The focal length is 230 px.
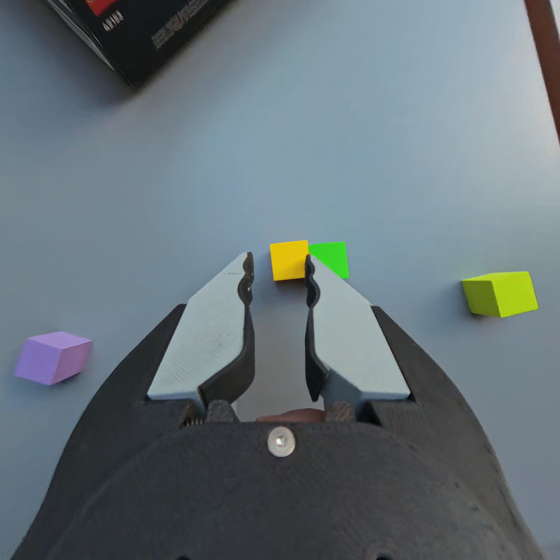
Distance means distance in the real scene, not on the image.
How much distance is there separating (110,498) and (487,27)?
33.5cm

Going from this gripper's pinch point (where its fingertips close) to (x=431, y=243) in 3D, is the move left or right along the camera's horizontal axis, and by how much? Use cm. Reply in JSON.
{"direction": "right", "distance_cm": 11.8}

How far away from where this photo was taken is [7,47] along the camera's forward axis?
7.24 inches

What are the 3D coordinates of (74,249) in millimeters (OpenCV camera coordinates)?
(-159, -24, 181)

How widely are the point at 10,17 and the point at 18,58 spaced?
3.3cm

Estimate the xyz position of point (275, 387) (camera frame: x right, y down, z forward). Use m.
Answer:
(-0.004, 0.082, 0.180)

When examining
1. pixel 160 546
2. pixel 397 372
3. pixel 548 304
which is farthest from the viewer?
pixel 548 304

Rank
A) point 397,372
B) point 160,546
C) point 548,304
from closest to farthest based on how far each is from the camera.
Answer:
point 160,546 < point 397,372 < point 548,304

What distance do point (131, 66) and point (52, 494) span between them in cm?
23.3

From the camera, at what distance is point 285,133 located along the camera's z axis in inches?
7.21

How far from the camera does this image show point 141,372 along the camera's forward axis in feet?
0.222

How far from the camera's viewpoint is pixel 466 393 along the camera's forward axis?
18.0cm

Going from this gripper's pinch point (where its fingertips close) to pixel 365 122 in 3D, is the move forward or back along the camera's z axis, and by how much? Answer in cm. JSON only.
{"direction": "forward", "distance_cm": 3.0}

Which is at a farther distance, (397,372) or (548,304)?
(548,304)

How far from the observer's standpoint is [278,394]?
180mm

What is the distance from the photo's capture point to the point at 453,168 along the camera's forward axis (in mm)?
182

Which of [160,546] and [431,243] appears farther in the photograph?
[431,243]

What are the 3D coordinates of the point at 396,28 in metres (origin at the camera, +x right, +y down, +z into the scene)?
(0.091, -0.197, 0.184)

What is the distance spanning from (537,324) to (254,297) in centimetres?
21.8

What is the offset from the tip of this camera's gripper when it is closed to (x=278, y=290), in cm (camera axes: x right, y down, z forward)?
(-0.1, 2.2, 2.9)

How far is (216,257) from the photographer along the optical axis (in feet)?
0.596

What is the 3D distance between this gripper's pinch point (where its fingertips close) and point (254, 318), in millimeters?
55

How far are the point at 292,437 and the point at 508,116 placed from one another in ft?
0.890

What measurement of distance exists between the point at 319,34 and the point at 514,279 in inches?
9.06

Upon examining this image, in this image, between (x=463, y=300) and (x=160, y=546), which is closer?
(x=160, y=546)

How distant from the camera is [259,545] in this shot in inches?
1.47

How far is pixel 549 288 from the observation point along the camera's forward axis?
0.591ft
